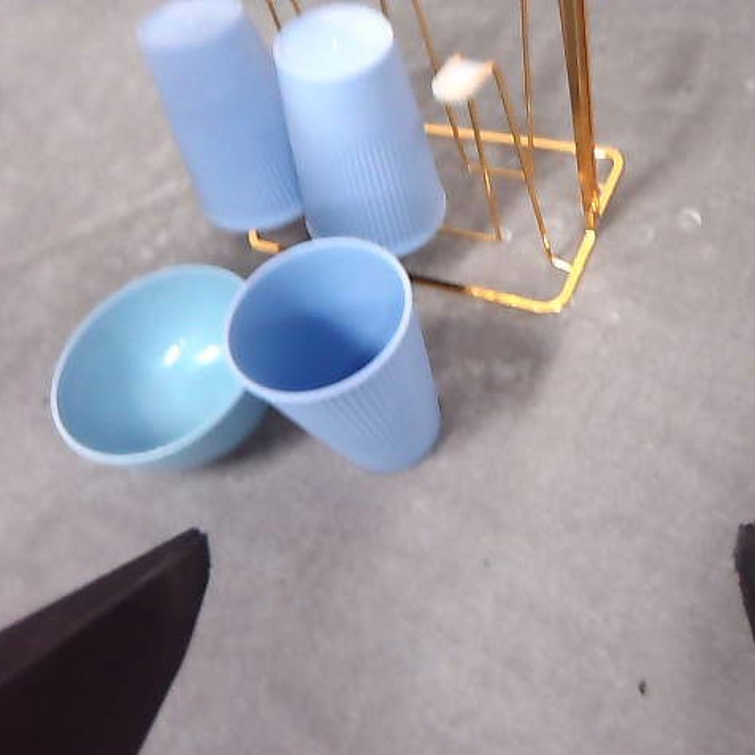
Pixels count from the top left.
**Question:** is the cup at [322, 329] thinner than 10 centimeters across
Yes or no?
**Answer:** yes

**Question:** I'd like the real length of the cup at [322, 329], please. Give it in centimetres. A rough figure will do.
**Answer:** 11 centimeters

**Question:** How far is the bowl at [149, 395] away from the cup at [322, 329] (centimetres)? A rough figure will do.
**Answer:** 13 centimeters

